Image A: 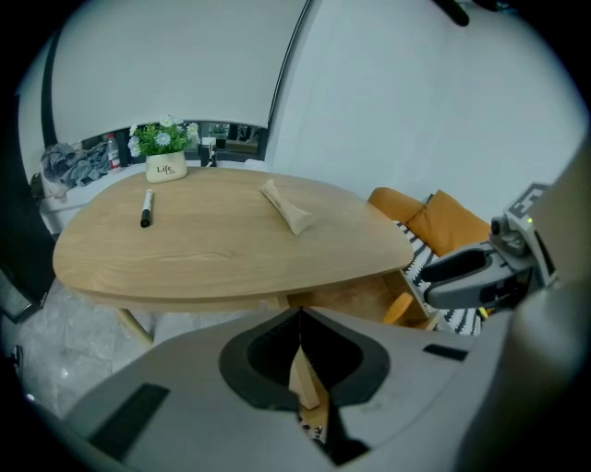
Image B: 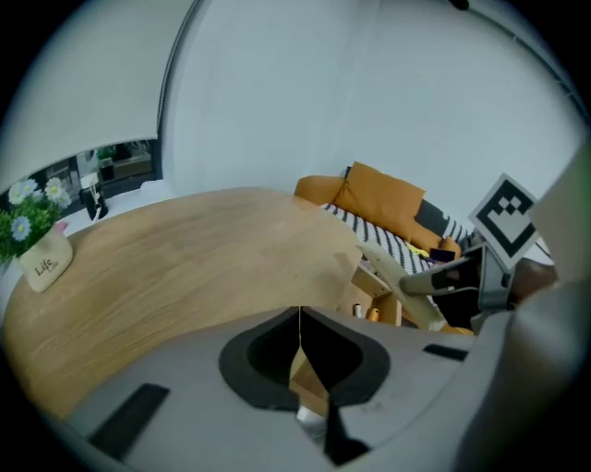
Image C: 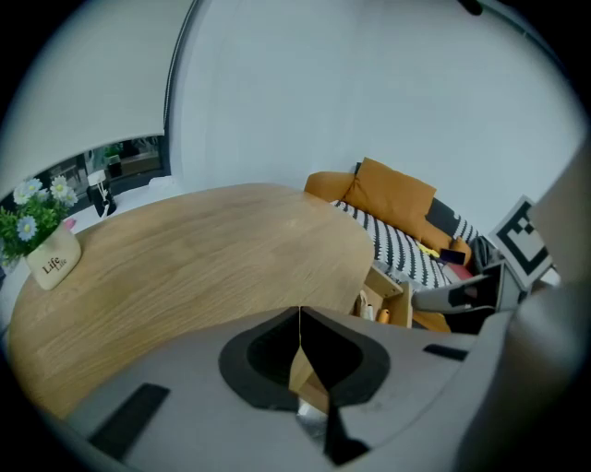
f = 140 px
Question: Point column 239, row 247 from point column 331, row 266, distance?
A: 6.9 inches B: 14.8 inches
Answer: A

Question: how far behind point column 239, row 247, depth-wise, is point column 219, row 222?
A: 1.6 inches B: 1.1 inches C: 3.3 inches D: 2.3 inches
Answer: A

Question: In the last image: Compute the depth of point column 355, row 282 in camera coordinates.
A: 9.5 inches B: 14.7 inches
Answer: A

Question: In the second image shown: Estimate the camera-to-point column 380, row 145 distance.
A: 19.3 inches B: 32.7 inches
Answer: B

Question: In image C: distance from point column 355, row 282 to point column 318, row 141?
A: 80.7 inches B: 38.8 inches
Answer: B

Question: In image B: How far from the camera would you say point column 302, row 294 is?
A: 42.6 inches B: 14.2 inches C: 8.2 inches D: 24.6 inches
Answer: C

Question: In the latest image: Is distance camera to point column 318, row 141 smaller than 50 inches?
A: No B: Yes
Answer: B

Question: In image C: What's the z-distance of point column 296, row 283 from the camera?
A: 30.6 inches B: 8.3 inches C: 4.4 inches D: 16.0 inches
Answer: B

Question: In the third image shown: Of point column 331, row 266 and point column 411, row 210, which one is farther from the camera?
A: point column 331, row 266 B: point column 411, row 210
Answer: B

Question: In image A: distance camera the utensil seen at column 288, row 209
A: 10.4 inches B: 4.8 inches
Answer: A

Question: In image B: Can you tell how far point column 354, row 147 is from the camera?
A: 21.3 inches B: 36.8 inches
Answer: B

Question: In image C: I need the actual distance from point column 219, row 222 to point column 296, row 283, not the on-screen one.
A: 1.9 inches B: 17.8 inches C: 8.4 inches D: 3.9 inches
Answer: C

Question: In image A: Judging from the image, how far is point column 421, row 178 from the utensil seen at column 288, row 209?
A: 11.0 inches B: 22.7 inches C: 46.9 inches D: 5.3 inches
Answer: C

